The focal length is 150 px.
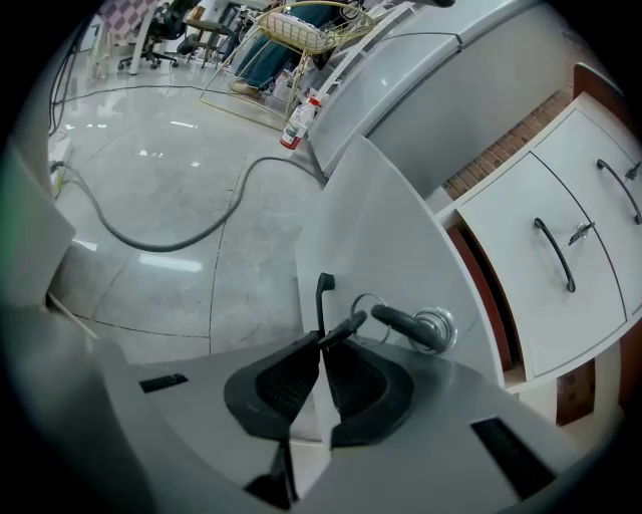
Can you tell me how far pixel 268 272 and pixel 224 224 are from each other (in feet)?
0.405

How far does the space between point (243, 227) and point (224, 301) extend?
0.145 meters

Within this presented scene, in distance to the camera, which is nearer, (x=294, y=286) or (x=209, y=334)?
(x=209, y=334)

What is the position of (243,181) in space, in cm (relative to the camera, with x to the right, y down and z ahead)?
(-19.6, -18.5, 32.5)

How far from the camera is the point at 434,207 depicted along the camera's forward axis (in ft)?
2.143

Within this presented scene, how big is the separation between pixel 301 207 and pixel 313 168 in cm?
29.9

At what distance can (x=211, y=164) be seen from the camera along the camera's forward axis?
0.957 ft

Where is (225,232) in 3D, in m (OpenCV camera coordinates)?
(-0.176, -0.043, 0.243)

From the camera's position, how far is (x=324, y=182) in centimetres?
57.0

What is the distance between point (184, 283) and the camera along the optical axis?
0.168 m

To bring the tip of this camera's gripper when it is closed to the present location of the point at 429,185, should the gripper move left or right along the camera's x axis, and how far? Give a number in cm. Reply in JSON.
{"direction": "right", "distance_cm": 53.2}

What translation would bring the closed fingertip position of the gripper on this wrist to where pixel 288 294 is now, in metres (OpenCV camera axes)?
(-0.054, 0.014, 0.152)

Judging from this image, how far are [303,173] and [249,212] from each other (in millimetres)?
322

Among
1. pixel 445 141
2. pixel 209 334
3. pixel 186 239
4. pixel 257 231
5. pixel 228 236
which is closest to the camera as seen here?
pixel 209 334

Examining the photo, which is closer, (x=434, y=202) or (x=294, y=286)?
(x=294, y=286)

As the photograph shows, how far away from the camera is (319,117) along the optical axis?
627mm

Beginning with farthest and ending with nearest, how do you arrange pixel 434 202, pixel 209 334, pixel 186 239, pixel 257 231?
pixel 434 202
pixel 257 231
pixel 186 239
pixel 209 334

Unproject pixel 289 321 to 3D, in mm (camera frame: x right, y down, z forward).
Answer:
(-56, 108, 235)

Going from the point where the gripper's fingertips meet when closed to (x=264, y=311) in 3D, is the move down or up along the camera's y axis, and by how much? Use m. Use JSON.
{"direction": "down", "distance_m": 0.033}

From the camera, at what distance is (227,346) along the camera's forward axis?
6.50 inches

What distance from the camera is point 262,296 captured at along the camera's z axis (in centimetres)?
23.0

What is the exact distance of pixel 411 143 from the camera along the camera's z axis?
41.9cm

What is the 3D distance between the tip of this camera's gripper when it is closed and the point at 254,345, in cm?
14.2

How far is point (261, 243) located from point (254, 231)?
3.0cm

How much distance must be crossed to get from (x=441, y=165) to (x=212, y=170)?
84.5 centimetres

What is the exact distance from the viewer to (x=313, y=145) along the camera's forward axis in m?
0.597
